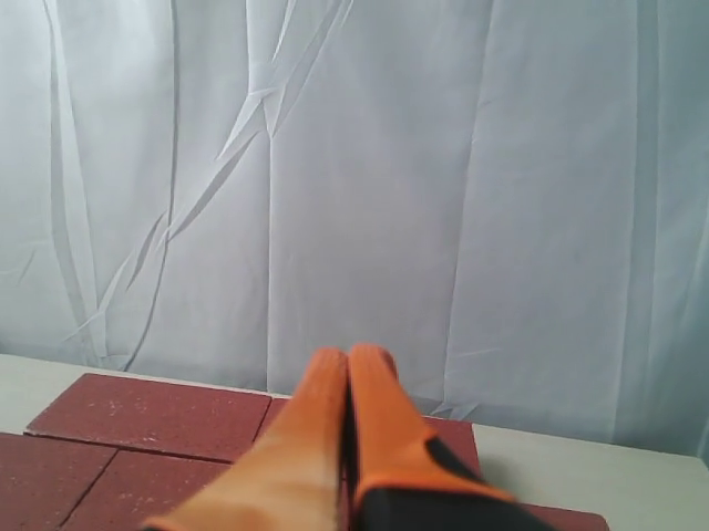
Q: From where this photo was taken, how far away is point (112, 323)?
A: 78.9 cm
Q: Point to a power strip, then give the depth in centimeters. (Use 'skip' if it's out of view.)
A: skip
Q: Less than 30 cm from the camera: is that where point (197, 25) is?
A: No
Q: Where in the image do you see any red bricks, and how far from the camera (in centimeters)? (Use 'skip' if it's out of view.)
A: (150, 415), 60.6 cm
